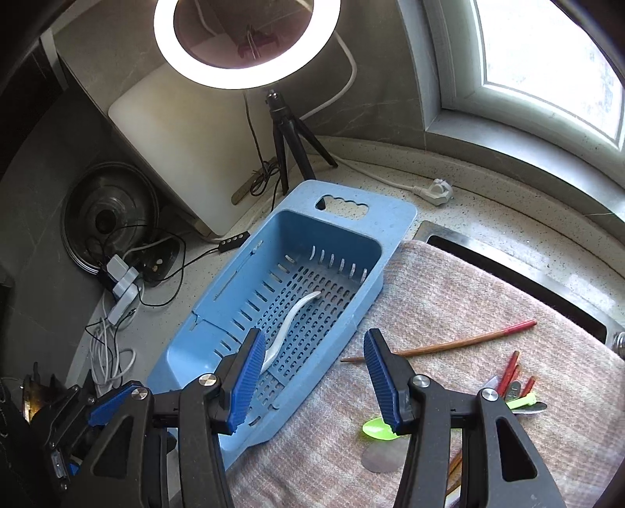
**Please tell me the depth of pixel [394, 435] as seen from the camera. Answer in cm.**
17.0

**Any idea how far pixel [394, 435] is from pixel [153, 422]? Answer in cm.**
19.4

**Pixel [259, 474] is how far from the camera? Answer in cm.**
19.2

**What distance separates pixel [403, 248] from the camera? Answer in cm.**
27.8

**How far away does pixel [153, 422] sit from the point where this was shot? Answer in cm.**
5.7

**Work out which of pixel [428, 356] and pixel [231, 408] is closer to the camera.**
pixel [231, 408]

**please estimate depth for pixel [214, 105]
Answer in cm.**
33.1

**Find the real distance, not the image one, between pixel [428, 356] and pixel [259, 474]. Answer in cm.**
22.2

